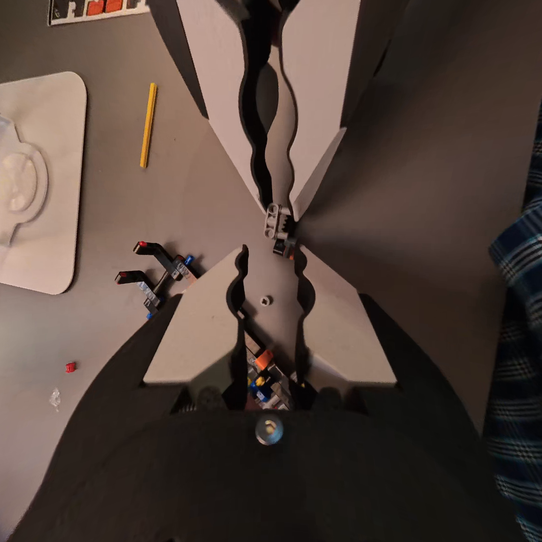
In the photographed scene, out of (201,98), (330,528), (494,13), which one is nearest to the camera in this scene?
(330,528)

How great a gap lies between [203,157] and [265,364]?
0.560 ft

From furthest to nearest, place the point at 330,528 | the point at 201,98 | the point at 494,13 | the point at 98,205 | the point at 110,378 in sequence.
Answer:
the point at 98,205 → the point at 494,13 → the point at 201,98 → the point at 110,378 → the point at 330,528

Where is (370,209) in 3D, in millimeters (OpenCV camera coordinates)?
(66, -41, 152)

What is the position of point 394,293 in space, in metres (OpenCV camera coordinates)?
(0.081, 0.015, 0.149)

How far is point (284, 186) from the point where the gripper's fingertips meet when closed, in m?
0.05

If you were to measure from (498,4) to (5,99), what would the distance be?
0.45 meters

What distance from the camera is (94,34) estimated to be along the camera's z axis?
0.22 metres

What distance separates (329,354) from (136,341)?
62mm

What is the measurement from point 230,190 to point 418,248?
141 millimetres

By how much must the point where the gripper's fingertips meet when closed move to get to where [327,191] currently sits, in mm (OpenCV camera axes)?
(40, -41, 9)

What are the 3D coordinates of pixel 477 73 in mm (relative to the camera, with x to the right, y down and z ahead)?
(121, -116, 134)

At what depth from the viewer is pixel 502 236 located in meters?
0.10

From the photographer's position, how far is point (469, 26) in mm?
134

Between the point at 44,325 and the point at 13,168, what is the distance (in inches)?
6.78

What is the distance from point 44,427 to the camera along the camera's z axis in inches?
9.92

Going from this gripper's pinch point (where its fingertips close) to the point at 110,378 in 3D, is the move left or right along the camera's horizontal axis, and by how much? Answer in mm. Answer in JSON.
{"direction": "left", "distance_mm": 45}

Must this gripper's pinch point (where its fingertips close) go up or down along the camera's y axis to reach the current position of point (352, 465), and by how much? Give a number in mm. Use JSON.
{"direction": "down", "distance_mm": 53}

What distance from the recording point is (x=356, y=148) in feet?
0.51

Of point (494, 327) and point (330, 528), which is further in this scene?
point (494, 327)

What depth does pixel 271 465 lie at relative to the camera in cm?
4.4

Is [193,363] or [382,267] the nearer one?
[193,363]

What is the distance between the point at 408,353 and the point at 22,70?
0.45 metres

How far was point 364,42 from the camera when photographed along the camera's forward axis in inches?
2.92

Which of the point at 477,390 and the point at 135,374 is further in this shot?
the point at 477,390

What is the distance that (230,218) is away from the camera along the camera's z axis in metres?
0.18

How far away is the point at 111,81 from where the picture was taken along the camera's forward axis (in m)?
0.22
